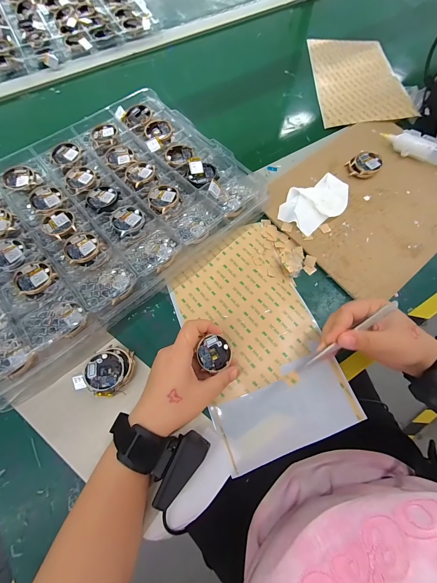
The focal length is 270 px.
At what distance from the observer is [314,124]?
528mm

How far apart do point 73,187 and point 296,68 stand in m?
0.812

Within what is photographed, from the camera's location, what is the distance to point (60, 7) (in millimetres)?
607

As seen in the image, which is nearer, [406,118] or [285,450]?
[285,450]

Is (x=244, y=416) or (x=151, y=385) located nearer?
(x=151, y=385)

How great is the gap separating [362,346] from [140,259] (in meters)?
0.274

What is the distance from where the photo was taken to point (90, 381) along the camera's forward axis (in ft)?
0.997

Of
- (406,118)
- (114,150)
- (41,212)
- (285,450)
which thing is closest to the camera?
(285,450)

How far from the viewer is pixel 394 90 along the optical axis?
537 mm

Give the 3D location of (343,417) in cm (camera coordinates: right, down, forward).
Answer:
(14.5, 14.7, 31.1)

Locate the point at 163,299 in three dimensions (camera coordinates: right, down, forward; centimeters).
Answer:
(-7.6, 1.1, 37.1)

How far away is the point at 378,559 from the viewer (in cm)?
19.2

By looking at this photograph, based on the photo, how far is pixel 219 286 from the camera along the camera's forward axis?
0.378 metres

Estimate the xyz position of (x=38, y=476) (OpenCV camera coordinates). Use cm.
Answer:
(-19.7, 20.2, 29.2)

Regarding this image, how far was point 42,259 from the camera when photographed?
34.5 cm

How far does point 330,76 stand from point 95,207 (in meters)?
0.571

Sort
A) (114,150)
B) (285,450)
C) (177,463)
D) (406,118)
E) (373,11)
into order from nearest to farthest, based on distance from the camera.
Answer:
(177,463) → (285,450) → (114,150) → (406,118) → (373,11)

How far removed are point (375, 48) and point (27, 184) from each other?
0.782 meters

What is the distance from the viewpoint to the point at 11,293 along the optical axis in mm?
326

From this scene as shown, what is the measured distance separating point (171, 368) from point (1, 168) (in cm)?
39.2

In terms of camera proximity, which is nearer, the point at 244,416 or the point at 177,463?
the point at 177,463

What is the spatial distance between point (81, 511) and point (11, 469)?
116mm

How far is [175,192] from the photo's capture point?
0.387 metres
